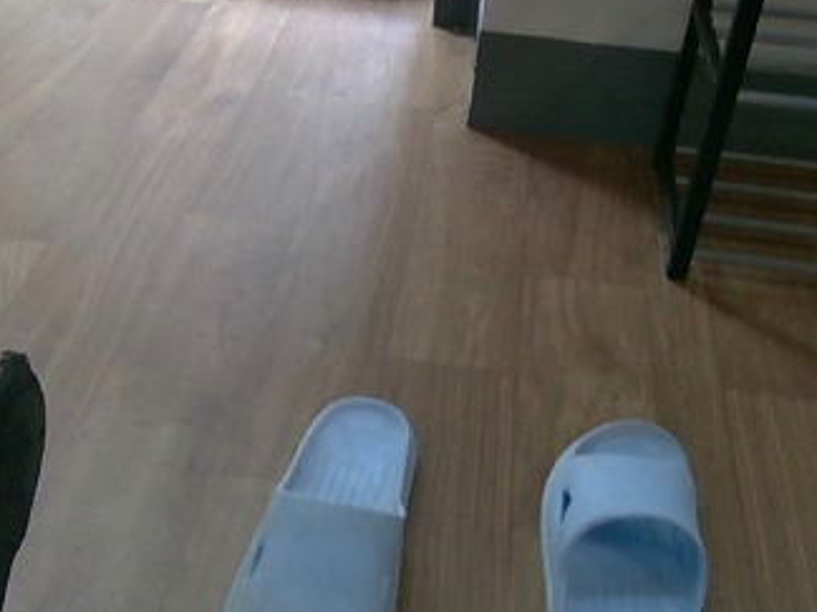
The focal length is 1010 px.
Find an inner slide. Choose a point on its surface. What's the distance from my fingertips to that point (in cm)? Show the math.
Where the fingertips would meet: at (440, 389), depth ≈ 10.2 cm
Inner slide: at (629, 588), depth ≈ 59.1 cm
Forward = object depth - fingertip depth = 59.1 - 10.2 = 48.9 cm
Right of the fingertips ≈ 15.4 cm
Down from the fingertips ≈ 22.1 cm
Total distance = √(forward² + right² + down²) = √(48.9² + 15.4² + 22.1²) = 55.8 cm
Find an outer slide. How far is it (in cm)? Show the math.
Location: (321, 562)
Opposite edges: (248, 547), (399, 577)
Size in the image = √((399 - 248)² + (577 - 547)²) = 154 px
Actual size ≈ 9.3 cm
Distance from the camera = focal length · actual size / size in the image = 1010 · 9.3 / 154 = 61.0 cm
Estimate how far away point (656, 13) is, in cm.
96.7
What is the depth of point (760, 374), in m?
0.77
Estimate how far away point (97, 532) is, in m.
0.65
